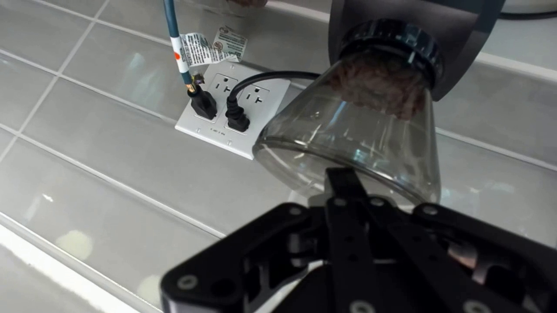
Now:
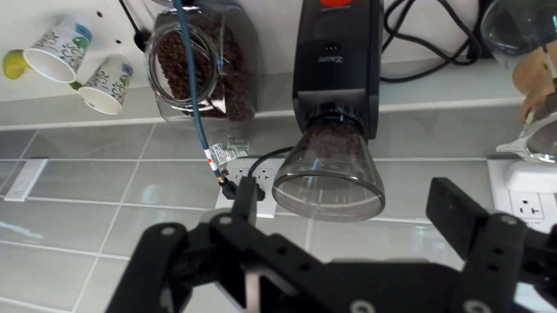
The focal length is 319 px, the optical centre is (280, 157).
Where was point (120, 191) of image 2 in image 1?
[61, 56]
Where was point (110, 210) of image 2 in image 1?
[42, 79]
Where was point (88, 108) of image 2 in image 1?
out of view
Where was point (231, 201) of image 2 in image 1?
[201, 120]
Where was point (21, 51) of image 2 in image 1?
out of view
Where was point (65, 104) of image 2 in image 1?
out of view
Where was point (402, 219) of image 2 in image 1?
hidden
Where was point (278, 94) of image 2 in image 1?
out of view
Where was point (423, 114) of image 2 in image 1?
[507, 79]
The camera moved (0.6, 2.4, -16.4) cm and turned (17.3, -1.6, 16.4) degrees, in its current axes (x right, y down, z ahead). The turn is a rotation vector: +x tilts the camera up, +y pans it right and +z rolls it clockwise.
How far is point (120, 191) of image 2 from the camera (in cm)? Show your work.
In image 1: (61, 56)
Lens distortion: small
Without the rotation = (61, 56) rotated by (-17.3, 1.6, -16.4) degrees = (72, 216)
Parallax in x = 72 - 120 = -48 px
Pixels from centre = 72 - 280 = -208 px
Depth = (focal length * move right - pixels from centre * move ahead) / parallax = (319 * 0.6 - (-208) * (-16.4)) / (-48) = (191.4 - 3411.2) / (-48) = -3219.8 / (-48) = 67.1 cm
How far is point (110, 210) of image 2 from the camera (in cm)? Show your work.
In image 1: (42, 79)
Lens distortion: small
Without the rotation = (42, 79) rotated by (-17.3, 1.6, -16.4) degrees = (56, 244)
Parallax in x = 56 - 110 = -54 px
Pixels from centre = 56 - 280 = -224 px
Depth = (focal length * move right - pixels from centre * move ahead) / parallax = (319 * 0.6 - (-224) * (-16.4)) / (-54) = (191.4 - 3673.6) / (-54) = -3482.2 / (-54) = 64.5 cm
